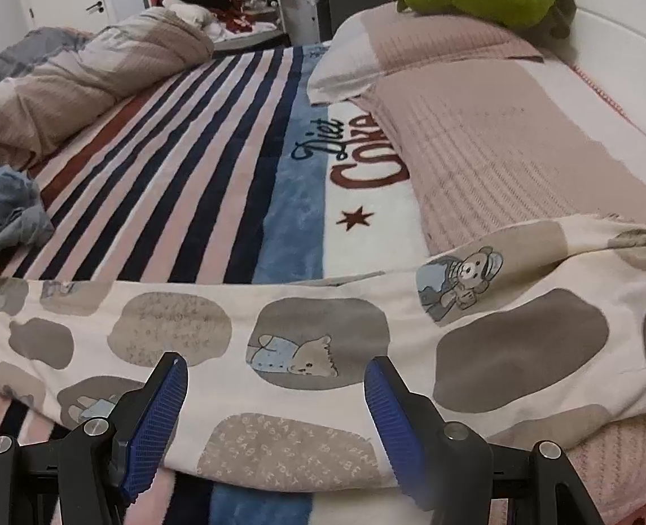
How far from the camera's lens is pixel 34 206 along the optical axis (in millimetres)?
411

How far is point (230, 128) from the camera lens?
0.577m

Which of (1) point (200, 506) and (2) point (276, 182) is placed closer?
(1) point (200, 506)

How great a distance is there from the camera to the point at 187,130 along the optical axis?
23.67 inches

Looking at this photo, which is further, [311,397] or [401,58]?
[401,58]

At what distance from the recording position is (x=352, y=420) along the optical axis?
19.8 cm

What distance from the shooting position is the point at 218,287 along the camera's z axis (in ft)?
1.019

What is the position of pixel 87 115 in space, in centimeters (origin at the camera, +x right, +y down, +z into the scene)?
(-58.5, -38.7, 67.7)

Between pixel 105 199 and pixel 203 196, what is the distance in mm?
178

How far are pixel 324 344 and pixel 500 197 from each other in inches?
8.02

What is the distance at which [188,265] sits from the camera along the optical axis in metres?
0.344

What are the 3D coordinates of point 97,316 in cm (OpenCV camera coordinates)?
(-21.3, 5.2, 27.8)

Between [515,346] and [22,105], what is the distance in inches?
36.28

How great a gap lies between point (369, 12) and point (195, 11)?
1.066 m

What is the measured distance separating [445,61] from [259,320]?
52.7cm

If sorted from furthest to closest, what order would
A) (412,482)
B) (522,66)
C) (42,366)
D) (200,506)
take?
(522,66)
(42,366)
(200,506)
(412,482)

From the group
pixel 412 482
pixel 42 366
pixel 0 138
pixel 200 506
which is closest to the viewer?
pixel 412 482

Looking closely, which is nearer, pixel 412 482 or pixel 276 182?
pixel 412 482

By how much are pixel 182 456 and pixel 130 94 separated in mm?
980

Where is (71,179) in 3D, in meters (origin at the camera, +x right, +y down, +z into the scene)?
(-0.471, -0.166, 0.521)

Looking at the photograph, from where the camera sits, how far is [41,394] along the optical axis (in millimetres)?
209

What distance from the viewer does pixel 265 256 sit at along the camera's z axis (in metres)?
0.348

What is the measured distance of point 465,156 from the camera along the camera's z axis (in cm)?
33.7
